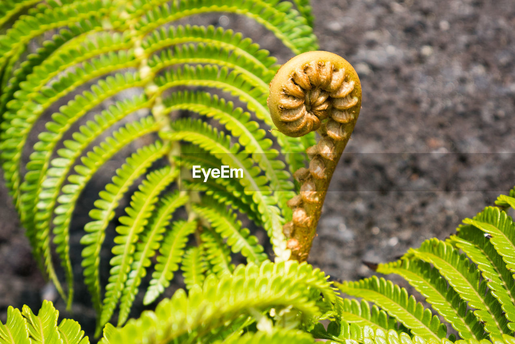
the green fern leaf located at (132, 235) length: 10.0 centimetres
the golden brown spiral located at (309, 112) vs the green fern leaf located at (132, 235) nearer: the golden brown spiral
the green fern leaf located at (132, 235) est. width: 1.3 centimetres
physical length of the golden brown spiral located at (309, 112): 9.0 centimetres
